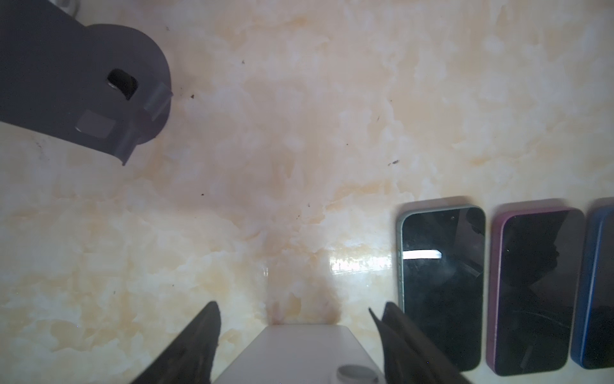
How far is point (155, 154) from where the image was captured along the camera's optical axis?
174 mm

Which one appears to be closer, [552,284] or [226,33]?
[226,33]

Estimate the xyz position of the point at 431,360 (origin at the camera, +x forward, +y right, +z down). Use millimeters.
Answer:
(63, 39, 46)

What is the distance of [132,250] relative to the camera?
7.21 inches

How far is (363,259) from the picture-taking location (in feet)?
0.624

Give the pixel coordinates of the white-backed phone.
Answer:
(296, 352)

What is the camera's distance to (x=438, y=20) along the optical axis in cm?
16.7

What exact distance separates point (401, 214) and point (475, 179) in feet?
0.227

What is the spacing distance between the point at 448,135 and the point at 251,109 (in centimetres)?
16.4

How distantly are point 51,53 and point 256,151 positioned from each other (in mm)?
115

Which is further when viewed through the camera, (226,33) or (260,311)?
(260,311)

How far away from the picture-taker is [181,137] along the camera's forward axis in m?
0.173

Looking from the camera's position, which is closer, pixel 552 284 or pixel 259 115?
pixel 259 115

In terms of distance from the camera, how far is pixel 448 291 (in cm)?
19.0

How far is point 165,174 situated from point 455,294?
26.8 centimetres

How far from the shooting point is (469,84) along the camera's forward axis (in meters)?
0.174

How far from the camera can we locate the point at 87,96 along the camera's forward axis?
0.121 meters

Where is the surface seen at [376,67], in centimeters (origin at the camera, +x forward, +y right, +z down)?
(17.0, 6.2, -9.3)
